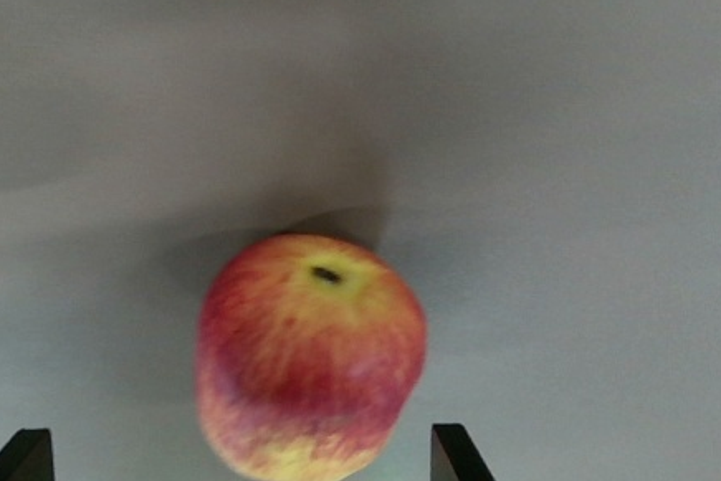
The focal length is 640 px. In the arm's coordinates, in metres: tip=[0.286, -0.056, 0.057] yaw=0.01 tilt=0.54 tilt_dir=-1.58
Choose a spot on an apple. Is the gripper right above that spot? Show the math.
Apple: pixel (311, 333)
Spot straight below the gripper: (247, 415)
Error right in the picture ≈ 0.017 m
Error up in the picture ≈ 0.020 m
Picture right, in the arm's axes = (cos(yaw), sin(yaw)) = (cos(0.01), sin(0.01)) = (1.000, 0.010)
Picture up, in the arm's axes = (-sin(yaw), cos(yaw)) = (-0.010, 1.000)
Move = error right * picture right + error up * picture up = 0.017 * (1.000, 0.010) + 0.020 * (-0.010, 1.000) = (0.017, 0.020) m
Goal = tip + move = (0.286, -0.056) + (0.017, 0.020) = (0.303, -0.036) m
Length of the move = sqrt(0.017^2 + 0.020^2) = 0.026 m
Lined up (within 0.02 m)? 0.026 >= 0.02, so no
